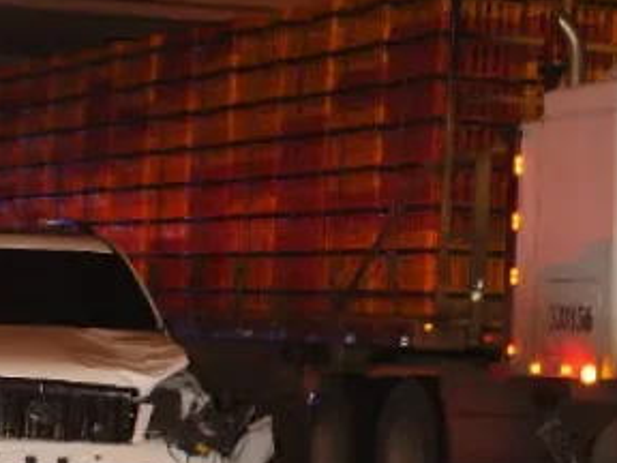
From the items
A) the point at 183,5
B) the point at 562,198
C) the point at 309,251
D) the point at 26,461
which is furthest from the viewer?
the point at 183,5

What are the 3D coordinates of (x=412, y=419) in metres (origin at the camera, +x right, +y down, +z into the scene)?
(0.71, 1.29, 17.50)

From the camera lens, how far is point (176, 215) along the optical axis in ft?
69.2

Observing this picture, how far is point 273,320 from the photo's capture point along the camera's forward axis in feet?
62.8

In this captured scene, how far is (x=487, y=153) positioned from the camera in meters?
16.6

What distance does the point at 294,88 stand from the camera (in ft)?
62.3

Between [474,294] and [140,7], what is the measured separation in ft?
64.5

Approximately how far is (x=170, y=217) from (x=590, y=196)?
6622 mm

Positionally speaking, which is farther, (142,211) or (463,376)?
(142,211)

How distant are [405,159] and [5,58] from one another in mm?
27198

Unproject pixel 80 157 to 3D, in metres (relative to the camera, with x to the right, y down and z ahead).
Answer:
(-2.04, -0.66, 23.07)

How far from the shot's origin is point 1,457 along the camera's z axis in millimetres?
12824

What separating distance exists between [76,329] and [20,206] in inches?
409

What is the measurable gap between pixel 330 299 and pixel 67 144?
600cm

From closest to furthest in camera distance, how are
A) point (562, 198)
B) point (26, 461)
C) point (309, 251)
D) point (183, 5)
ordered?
point (26, 461) < point (562, 198) < point (309, 251) < point (183, 5)

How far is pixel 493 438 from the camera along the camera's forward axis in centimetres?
1665

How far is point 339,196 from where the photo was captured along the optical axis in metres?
18.1

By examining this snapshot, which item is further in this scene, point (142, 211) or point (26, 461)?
point (142, 211)

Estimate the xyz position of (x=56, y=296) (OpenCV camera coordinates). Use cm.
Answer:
(-145, 38, 1481)

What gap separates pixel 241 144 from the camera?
19897 millimetres

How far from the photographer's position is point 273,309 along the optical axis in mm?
19192

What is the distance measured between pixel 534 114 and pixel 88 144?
22.8 ft

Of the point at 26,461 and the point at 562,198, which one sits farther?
the point at 562,198
